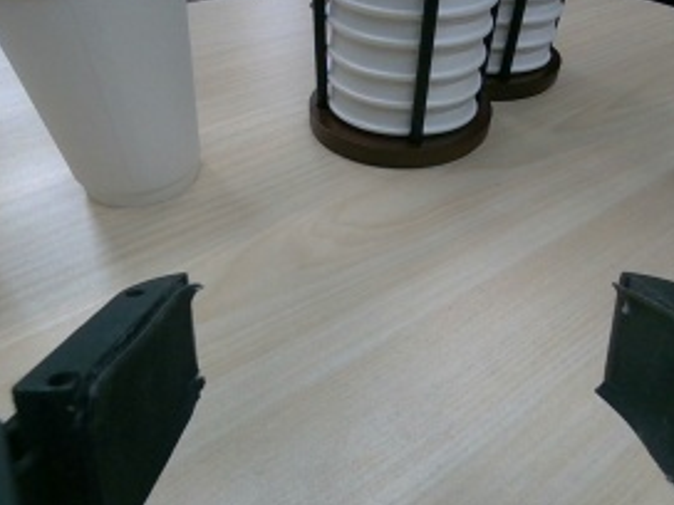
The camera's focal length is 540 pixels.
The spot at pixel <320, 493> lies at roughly 0.16 m from the camera.
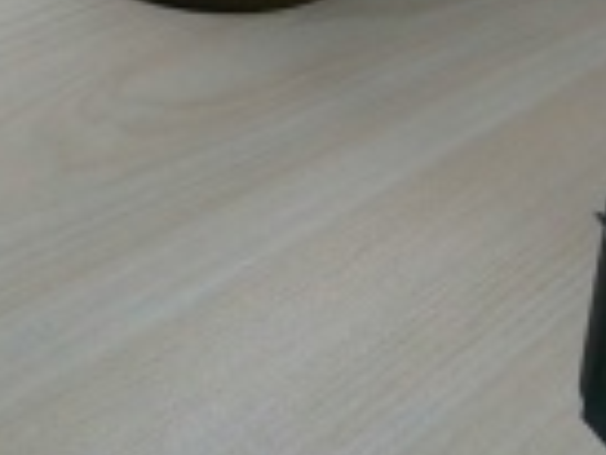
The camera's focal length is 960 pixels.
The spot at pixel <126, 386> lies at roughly 0.19 m from the camera.
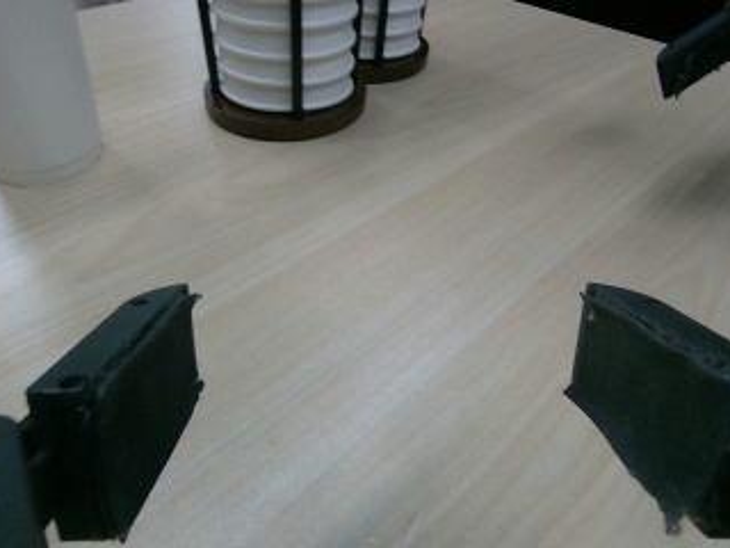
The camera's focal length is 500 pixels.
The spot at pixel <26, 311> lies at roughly 0.19 m from the camera.
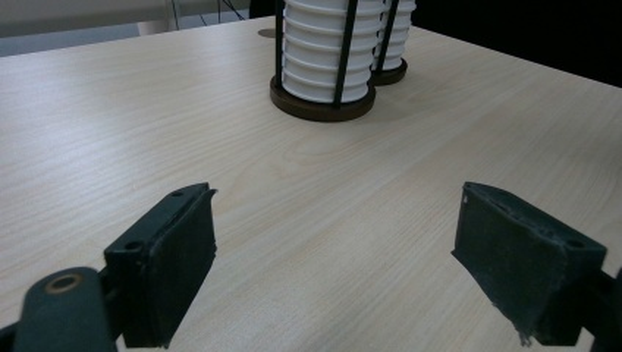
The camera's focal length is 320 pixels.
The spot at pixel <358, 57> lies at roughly 0.27 m from the camera.
